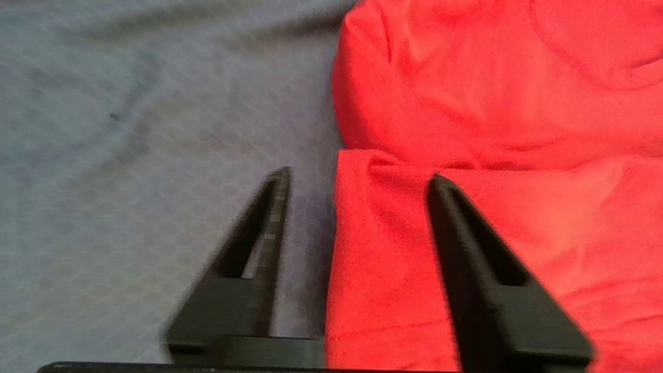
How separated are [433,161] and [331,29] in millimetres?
90

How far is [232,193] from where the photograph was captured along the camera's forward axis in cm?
15.6

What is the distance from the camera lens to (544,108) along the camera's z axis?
0.195 m

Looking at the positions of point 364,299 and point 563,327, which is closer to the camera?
point 563,327

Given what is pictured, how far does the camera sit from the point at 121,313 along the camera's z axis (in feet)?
0.460

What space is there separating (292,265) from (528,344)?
111 mm

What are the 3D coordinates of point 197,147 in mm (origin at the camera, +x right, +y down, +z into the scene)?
(-62, -20, 154)

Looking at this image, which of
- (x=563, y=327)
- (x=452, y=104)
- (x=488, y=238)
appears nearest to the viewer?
(x=563, y=327)

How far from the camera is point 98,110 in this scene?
14.6 centimetres

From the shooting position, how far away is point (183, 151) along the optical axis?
0.501 feet

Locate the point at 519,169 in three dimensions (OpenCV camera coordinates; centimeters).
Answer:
(10.7, -1.2, 19.0)

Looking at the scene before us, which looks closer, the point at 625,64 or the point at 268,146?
the point at 268,146

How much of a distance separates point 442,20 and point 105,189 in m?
0.192

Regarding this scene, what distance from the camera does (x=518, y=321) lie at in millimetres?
69

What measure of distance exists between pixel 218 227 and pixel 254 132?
0.048m

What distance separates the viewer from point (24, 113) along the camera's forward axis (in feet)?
0.456

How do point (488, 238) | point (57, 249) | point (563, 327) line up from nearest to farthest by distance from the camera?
point (563, 327) → point (488, 238) → point (57, 249)

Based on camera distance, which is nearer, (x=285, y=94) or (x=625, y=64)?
(x=285, y=94)

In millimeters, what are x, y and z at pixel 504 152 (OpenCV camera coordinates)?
(97, -22, 187)

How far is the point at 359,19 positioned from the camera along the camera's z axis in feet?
0.530

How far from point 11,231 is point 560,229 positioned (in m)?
0.254

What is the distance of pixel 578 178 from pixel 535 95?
5.3 cm

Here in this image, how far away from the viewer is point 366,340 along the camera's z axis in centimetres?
14.6
